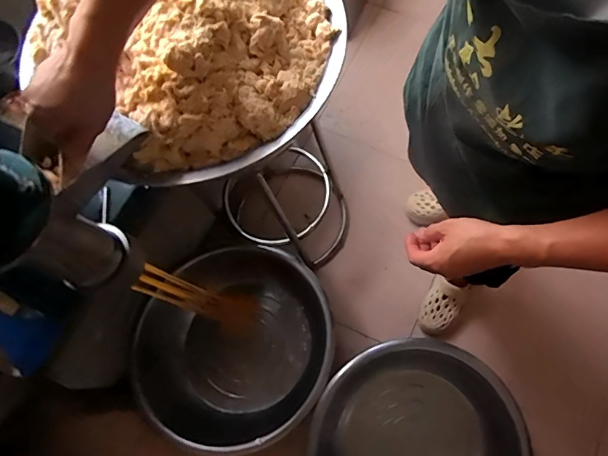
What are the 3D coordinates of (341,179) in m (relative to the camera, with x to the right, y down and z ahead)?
(0.129, -0.160, 1.407)

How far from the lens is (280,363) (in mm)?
1321

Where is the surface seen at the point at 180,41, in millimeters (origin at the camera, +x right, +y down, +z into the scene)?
(-138, -216, 523)

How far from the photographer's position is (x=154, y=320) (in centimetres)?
127.5

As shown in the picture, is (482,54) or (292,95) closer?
(482,54)

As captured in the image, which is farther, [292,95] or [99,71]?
[292,95]

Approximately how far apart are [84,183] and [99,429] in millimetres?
975

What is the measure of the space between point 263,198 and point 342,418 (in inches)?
26.80

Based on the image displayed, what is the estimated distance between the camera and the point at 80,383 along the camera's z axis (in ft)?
3.64

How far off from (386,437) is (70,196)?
1.02m

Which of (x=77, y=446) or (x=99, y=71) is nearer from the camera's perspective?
(x=99, y=71)

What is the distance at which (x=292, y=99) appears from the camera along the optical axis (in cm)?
58.4

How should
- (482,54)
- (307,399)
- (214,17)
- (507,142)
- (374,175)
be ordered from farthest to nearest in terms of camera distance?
(374,175) → (307,399) → (214,17) → (507,142) → (482,54)

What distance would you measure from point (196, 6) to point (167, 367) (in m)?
1.01

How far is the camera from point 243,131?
1.965 feet

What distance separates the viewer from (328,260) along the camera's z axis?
1366 millimetres

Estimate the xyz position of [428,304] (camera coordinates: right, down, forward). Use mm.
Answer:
(373, 227, 1240)

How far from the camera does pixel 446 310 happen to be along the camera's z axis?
3.980ft

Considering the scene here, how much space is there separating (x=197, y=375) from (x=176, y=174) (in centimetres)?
84.5

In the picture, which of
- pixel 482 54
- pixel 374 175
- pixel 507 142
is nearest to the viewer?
pixel 482 54

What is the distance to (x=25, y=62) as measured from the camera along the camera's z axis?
681 mm

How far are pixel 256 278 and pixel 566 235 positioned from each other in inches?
40.33

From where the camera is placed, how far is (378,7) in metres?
1.58
